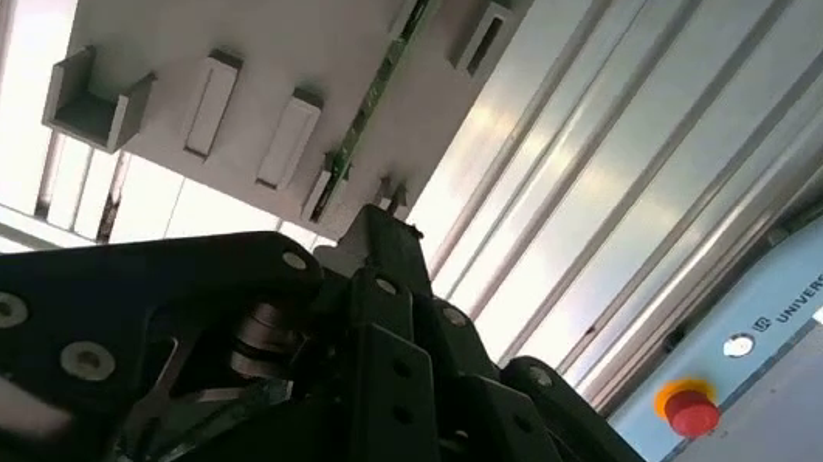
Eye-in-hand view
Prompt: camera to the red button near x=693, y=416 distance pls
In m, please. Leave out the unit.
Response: 0.374

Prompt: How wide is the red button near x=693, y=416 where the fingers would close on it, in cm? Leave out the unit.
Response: 3.0

